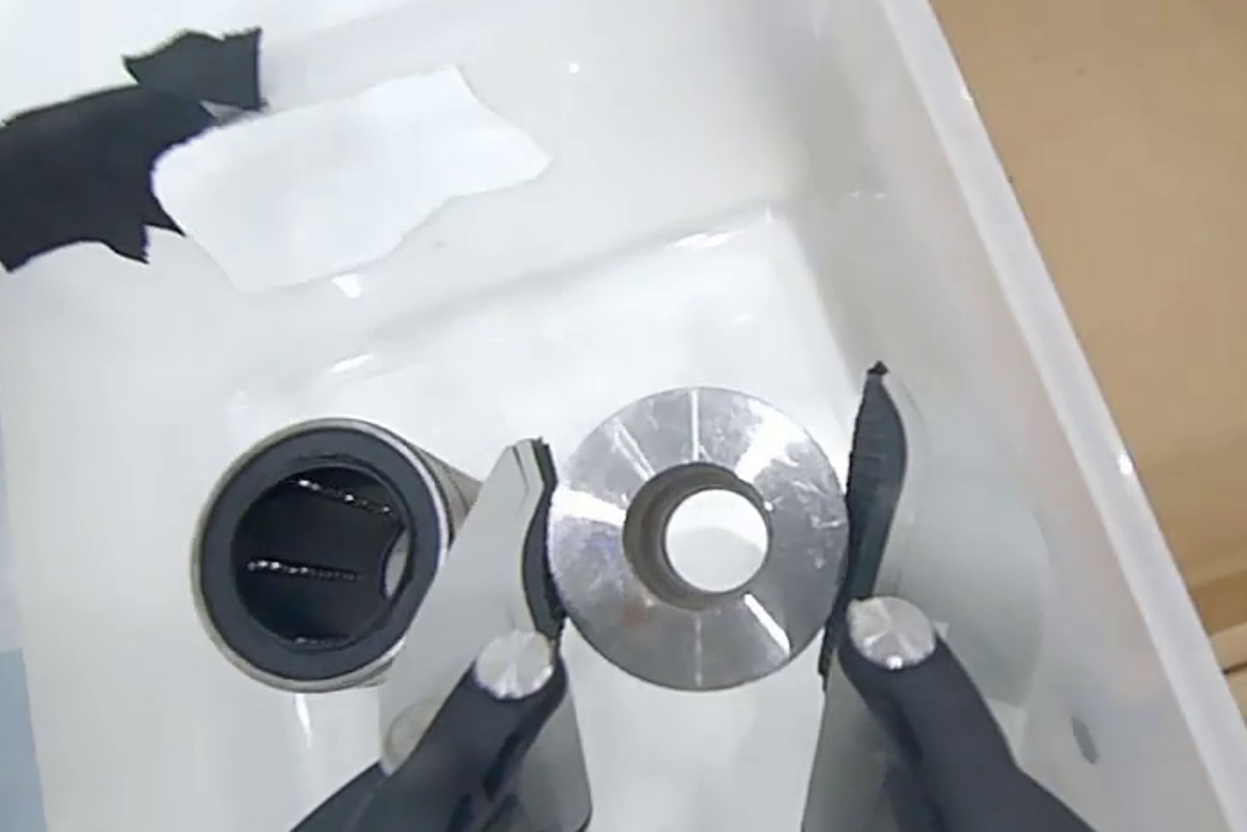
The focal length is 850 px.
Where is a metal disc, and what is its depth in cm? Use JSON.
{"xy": [699, 650], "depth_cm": 10.6}
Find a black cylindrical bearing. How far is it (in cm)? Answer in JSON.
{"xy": [309, 556], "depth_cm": 18.2}
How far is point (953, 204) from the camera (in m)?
0.14
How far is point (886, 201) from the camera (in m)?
0.17
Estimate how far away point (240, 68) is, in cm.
14.4
